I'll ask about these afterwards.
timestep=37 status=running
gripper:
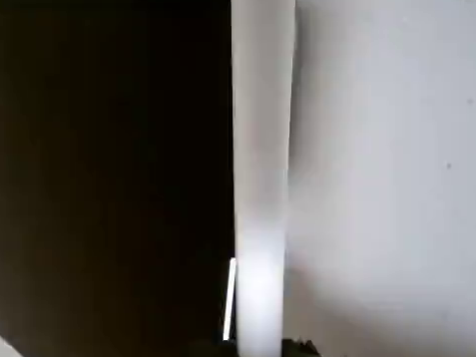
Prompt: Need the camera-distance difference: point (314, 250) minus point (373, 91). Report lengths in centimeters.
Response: 2.0

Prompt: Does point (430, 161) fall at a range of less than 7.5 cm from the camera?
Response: Nope

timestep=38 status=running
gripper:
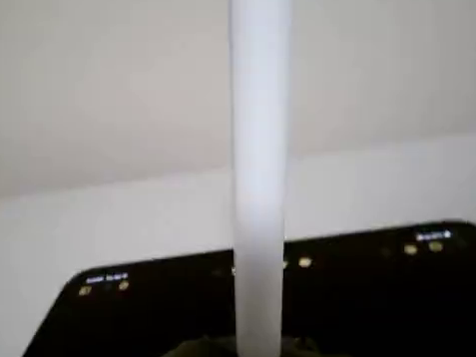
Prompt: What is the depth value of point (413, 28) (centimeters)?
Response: 27.5

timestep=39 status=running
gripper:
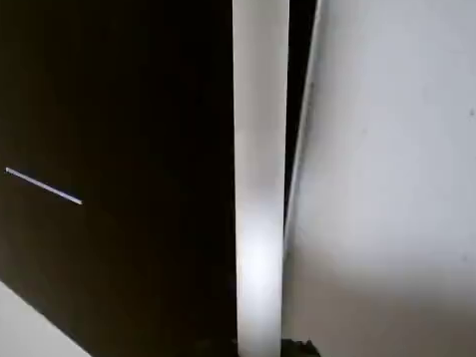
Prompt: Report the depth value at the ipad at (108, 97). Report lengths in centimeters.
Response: 15.2

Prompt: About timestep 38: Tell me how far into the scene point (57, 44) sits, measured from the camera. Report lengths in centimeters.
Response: 27.5

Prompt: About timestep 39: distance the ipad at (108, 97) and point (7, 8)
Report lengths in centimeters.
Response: 8.4

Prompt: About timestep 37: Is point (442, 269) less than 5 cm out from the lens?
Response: Nope

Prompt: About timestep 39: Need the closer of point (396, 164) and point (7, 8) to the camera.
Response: point (396, 164)

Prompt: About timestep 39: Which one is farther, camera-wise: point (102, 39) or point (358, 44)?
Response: point (102, 39)

